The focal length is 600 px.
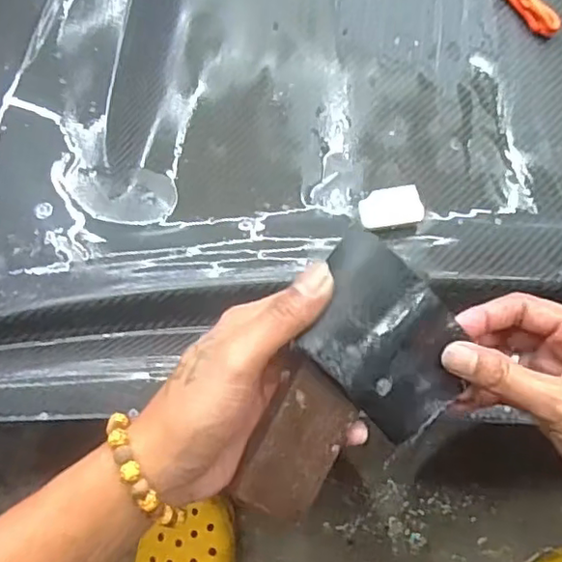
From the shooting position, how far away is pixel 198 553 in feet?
2.11

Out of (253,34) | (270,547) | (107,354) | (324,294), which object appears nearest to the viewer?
(324,294)

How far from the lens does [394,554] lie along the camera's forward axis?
0.70m

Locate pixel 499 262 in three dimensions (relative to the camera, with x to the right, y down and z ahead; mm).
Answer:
(168, -15, 468)

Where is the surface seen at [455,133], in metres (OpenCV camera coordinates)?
(0.144, -0.122, 0.495)

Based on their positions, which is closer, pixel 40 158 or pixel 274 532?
pixel 40 158

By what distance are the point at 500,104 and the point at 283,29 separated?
0.20 m

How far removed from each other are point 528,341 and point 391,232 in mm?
152

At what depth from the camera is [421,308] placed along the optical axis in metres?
0.33

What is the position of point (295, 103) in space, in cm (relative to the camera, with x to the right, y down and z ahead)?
(1.2, -15.0, 49.9)

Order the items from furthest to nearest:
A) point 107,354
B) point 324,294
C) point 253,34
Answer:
point 253,34
point 107,354
point 324,294

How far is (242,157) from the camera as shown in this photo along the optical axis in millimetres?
491

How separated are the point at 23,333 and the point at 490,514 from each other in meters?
0.55

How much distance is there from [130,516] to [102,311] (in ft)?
0.63

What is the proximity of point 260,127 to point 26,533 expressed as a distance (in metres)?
0.34

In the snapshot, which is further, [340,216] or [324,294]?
[340,216]

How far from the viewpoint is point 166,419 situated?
0.966ft

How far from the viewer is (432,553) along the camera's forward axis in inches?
27.68

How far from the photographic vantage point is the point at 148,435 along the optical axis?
295 millimetres

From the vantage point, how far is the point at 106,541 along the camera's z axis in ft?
0.96

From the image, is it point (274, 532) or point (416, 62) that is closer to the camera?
point (416, 62)

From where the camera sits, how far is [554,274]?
0.46 m

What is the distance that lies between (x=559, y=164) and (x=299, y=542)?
0.48 meters
